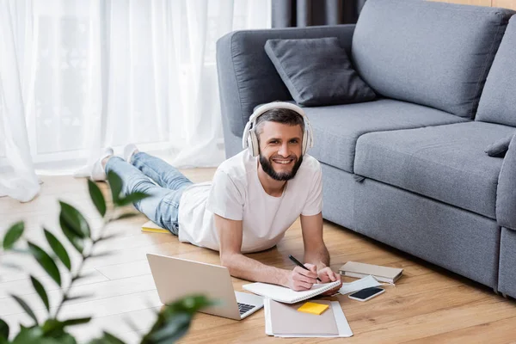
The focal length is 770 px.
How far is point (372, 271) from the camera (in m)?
2.844
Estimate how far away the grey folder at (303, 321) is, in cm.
242.2
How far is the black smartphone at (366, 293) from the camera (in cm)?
266.0
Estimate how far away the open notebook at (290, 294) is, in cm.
254.7
